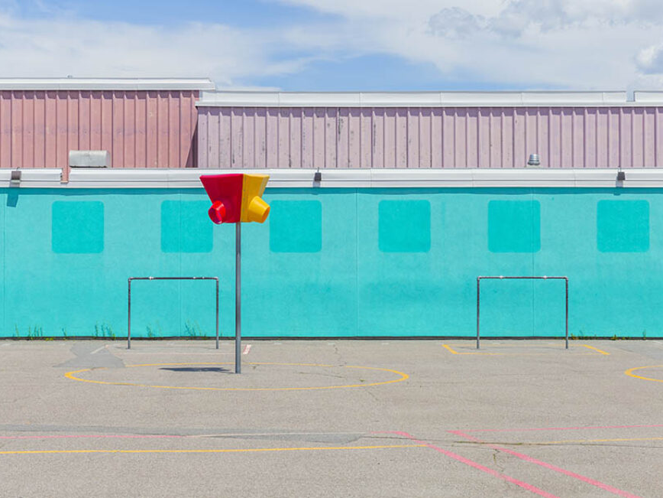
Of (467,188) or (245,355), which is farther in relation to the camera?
(467,188)

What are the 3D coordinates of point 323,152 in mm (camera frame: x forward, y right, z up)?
(22015, -200, 2397)

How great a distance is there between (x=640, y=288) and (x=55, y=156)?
47.4 ft

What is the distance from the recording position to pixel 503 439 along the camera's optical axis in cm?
828

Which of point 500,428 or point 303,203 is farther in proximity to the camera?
point 303,203

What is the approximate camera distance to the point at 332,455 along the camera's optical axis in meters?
7.54

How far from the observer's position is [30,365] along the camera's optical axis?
13866 millimetres

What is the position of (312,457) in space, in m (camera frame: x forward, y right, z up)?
(7.45, -0.16, -1.76)

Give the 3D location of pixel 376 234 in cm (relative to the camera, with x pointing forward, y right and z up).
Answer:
(1862, 94, 31)

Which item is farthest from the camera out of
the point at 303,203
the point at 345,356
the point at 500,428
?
the point at 303,203

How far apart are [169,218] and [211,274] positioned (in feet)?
4.80

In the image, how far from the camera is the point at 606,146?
22.4 meters

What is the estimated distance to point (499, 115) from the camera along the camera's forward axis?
878 inches

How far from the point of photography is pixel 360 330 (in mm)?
18554

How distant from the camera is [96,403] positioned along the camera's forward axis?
10176 millimetres

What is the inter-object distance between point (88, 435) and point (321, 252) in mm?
10583

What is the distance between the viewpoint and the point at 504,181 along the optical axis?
18.7 meters

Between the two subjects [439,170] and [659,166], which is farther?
[659,166]

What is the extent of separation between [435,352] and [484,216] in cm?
391

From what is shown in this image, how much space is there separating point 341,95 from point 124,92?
18.0 feet

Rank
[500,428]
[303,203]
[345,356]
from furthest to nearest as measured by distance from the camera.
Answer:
[303,203], [345,356], [500,428]

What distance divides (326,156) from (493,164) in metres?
4.17

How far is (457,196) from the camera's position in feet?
61.4
